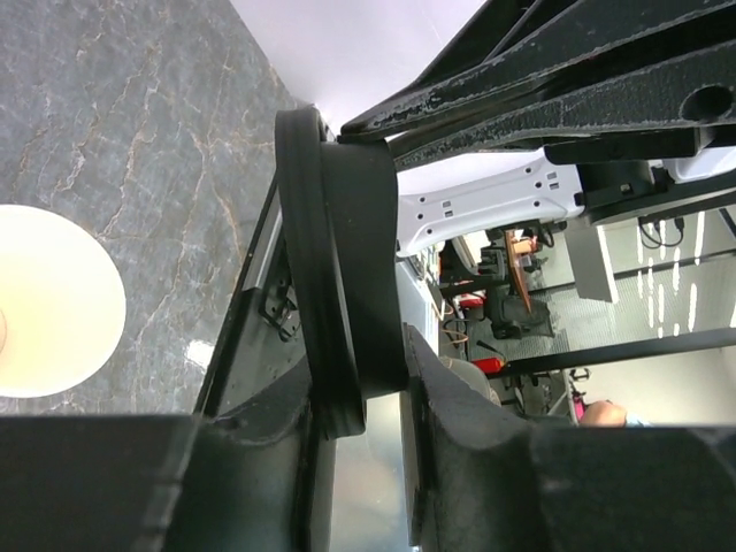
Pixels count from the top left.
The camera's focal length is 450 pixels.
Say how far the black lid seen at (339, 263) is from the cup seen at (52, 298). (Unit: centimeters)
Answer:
22.5
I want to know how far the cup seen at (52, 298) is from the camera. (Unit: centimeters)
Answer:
24.2
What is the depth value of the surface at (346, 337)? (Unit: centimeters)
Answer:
9.0
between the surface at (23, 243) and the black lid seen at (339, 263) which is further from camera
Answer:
surface at (23, 243)
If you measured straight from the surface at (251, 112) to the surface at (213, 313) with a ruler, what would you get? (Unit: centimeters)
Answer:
28.1
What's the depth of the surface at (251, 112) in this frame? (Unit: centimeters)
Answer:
57.0
